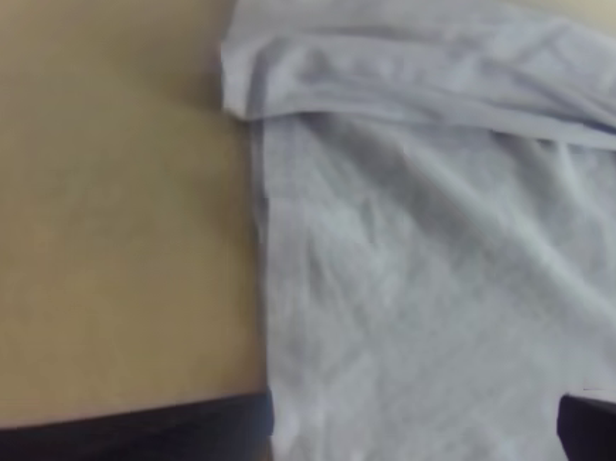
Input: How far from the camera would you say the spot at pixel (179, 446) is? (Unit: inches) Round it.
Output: 3
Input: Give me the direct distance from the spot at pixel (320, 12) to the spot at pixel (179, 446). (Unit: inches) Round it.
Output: 11
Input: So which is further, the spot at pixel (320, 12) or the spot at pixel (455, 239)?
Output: spot at pixel (320, 12)
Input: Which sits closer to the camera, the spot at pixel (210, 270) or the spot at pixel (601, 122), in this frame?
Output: spot at pixel (210, 270)
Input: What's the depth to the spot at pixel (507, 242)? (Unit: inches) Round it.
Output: 9
